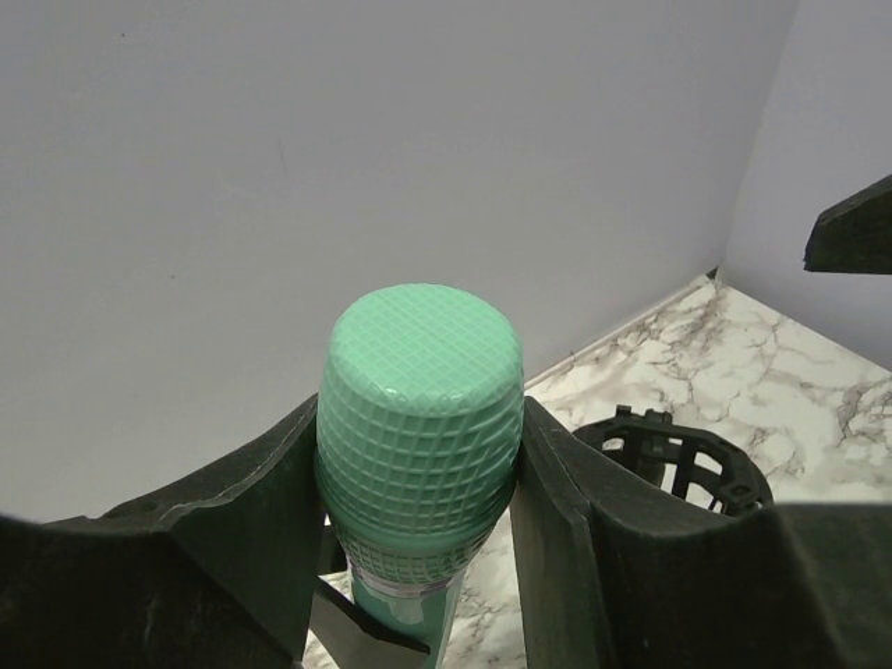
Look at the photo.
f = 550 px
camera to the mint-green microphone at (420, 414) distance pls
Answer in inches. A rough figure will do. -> It's 3 inches away.
